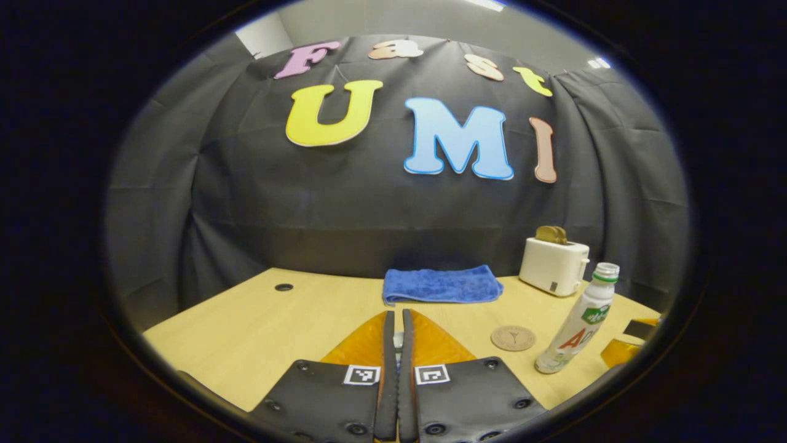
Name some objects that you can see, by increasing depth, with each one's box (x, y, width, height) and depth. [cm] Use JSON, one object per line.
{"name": "round wooden coaster", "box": [491, 325, 45, 26], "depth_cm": 26.6}
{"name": "blue towel", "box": [383, 265, 120, 41], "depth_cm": 51.1}
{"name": "yellow letter U", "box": [286, 80, 97, 66], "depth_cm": 55.7}
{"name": "blue letter M", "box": [404, 98, 110, 82], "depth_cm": 57.9}

